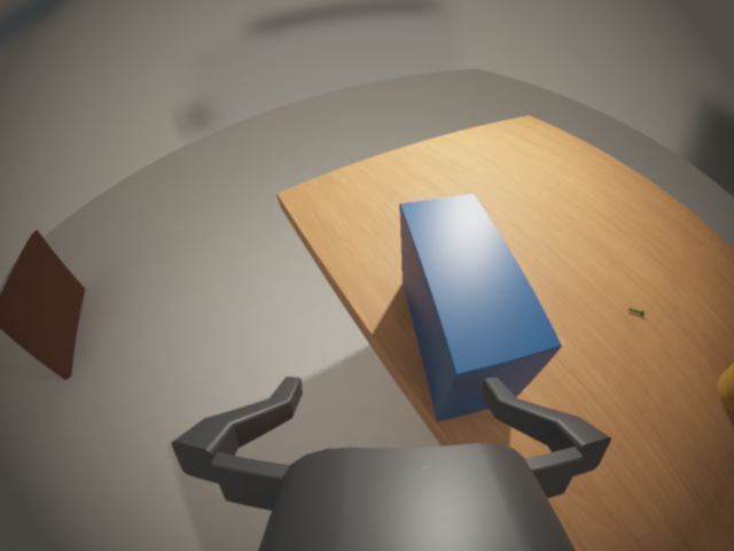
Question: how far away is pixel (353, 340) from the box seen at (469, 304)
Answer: 41.8 in

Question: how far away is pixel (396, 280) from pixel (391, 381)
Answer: 33.2 in

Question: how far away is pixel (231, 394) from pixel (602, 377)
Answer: 47.7 in

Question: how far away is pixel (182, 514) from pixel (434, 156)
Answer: 53.9 in

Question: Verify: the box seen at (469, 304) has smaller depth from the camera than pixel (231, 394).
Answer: Yes

